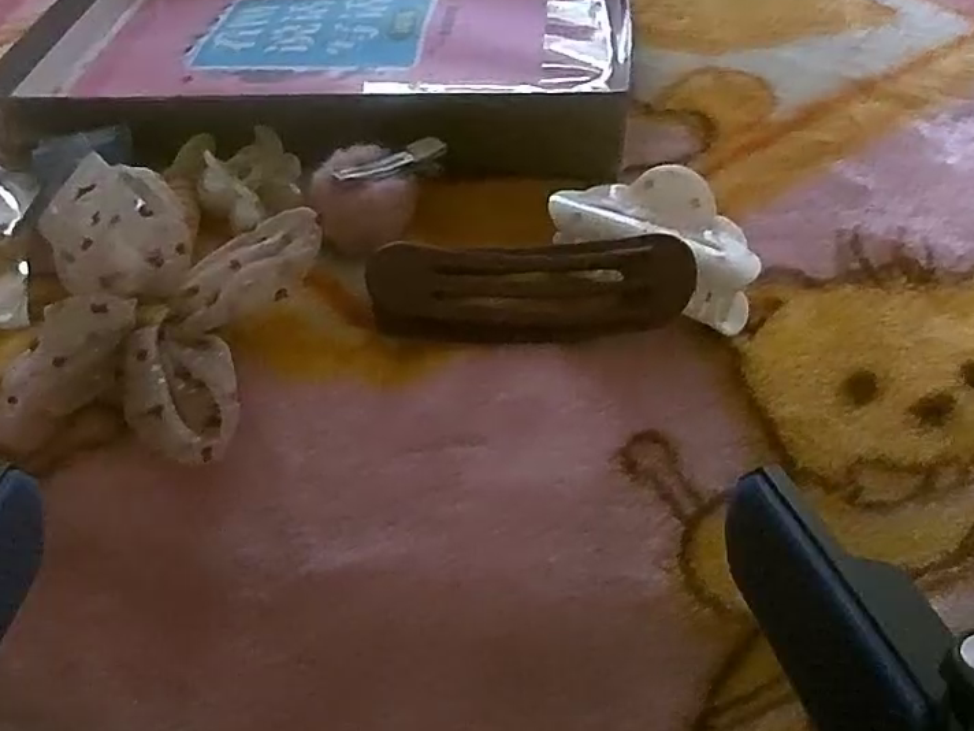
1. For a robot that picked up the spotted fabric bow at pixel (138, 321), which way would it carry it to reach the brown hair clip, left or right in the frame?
right
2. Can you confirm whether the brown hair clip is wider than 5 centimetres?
no
